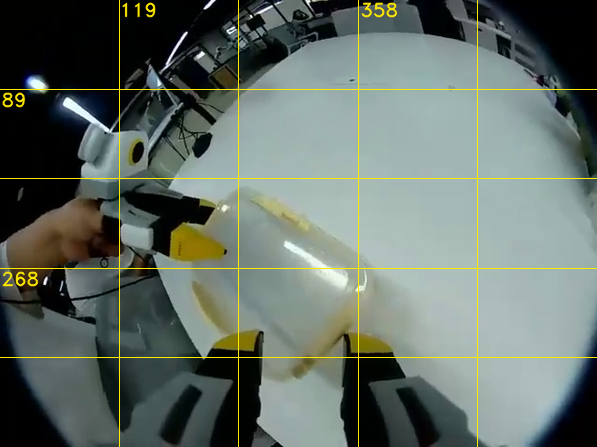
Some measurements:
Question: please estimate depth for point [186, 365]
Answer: Somewhere near 0.243 m.

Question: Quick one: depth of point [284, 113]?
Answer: I'd say 0.369 m.

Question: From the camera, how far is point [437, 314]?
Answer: Somewhere near 0.135 m.

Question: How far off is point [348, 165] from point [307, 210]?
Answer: Around 0.081 m, point to point.

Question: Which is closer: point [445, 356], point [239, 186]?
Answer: Point [445, 356].

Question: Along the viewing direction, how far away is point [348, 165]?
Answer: It's 0.238 m away.

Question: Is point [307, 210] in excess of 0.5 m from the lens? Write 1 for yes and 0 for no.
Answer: 0

